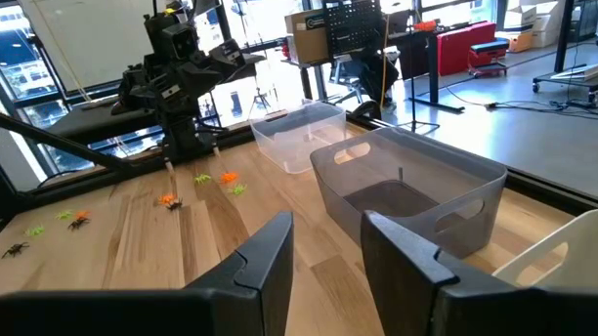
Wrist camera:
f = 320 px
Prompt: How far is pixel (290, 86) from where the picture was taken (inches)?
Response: 122.6in

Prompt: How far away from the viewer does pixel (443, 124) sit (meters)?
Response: 2.926m

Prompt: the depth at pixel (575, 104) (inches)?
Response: 108.1in

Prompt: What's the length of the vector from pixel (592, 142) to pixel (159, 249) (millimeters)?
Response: 2837mm

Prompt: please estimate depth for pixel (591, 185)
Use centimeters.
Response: 176.6cm

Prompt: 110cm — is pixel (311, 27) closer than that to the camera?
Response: no

